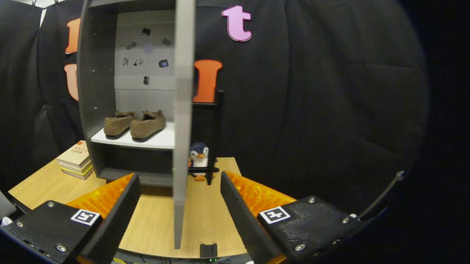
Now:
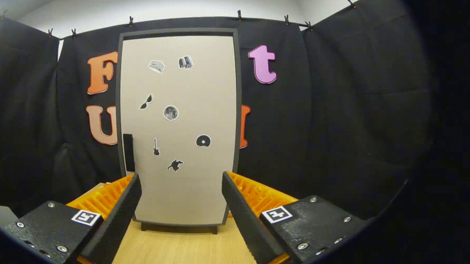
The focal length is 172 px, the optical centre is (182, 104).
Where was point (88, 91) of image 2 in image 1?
[66, 51]
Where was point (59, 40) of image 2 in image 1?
[42, 9]
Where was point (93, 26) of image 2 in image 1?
out of view
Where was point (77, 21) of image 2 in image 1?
out of view
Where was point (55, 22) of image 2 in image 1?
out of view
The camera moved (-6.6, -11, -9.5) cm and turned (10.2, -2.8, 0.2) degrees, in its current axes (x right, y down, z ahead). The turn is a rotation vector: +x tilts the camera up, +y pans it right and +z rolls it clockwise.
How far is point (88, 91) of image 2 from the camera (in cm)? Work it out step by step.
In image 1: (66, 51)
Lens distortion: too large to triangulate
Estimated depth ~ 113.0 cm
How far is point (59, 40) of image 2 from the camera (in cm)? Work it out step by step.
In image 1: (42, 9)
Lens distortion: too large to triangulate
Estimated depth ~ 123.0 cm
